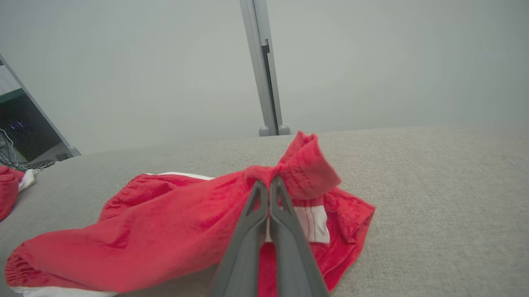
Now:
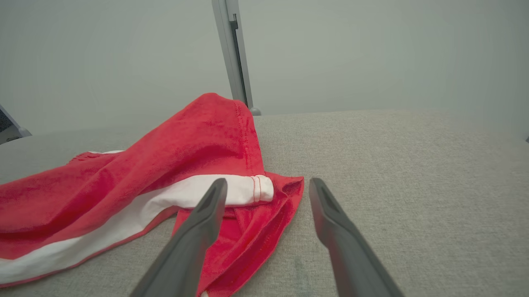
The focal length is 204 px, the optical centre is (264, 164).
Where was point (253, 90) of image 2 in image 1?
[282, 108]
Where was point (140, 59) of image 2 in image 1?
[179, 83]
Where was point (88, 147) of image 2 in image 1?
[139, 167]
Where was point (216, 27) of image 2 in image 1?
[248, 51]
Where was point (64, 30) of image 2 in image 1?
[112, 60]
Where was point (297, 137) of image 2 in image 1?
[336, 157]
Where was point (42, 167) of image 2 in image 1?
[99, 186]
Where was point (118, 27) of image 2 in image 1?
[160, 55]
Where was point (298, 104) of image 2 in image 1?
[327, 121]
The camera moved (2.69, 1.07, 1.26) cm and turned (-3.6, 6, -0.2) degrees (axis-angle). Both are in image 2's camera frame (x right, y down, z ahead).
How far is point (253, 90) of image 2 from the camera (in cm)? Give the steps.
In image 1: (282, 108)
Lens distortion: small
Corrected for the turn = (282, 108) rotated by (3.6, -6, 0.2) degrees = (261, 94)
Shift in x = 261 - 253 = 8 px, too small to triangulate
Depth ≈ 65.9 cm
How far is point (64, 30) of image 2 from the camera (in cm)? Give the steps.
In image 1: (112, 60)
Lens distortion: too large to triangulate
Depth ≈ 58.6 cm
